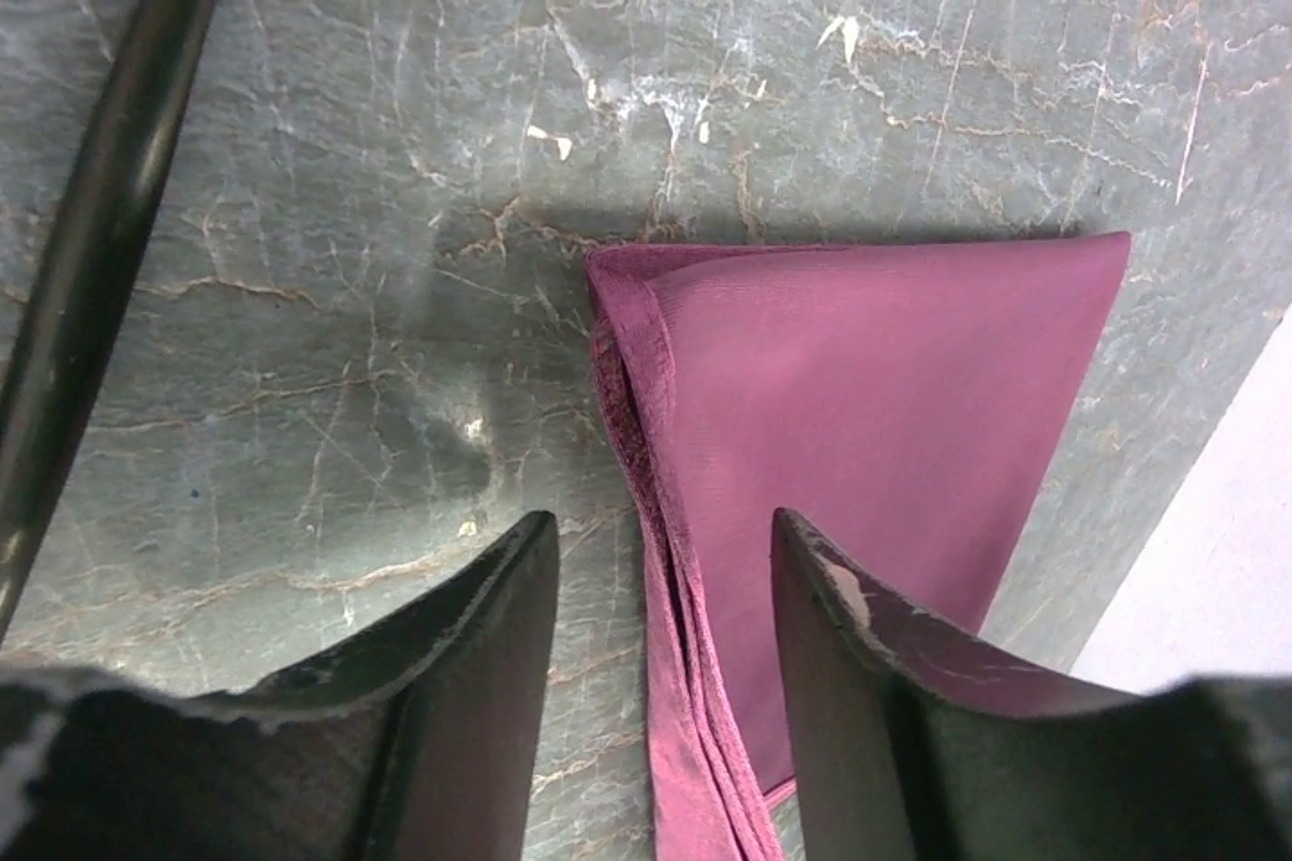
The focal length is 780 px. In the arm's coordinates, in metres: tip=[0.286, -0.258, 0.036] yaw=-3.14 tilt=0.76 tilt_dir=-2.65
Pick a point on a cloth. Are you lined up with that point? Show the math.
Cloth: at (840, 384)
Spot straight below the gripper: (579, 469)
Gap right in the image ~ 0.072 m
Gap up in the image ~ 0.001 m
Image right, in the arm's axes = (cos(yaw), sin(yaw)) = (cos(-3.14), sin(-3.14)) = (-1.000, -0.002)
Image up, in the arm's axes = (-sin(yaw), cos(yaw)) = (0.002, -1.000)
Move = gap right * image right + gap up * image up = 0.072 * (-1.000, -0.002) + 0.001 * (0.002, -1.000) = (-0.072, -0.001) m
Goal = tip + move = (0.286, -0.258) + (-0.072, -0.001) = (0.214, -0.259) m
Length of the move = sqrt((-0.072)**2 + (-0.001)**2) = 0.072 m
Lined up (within 0.02 m)? 0.072 >= 0.02, so no
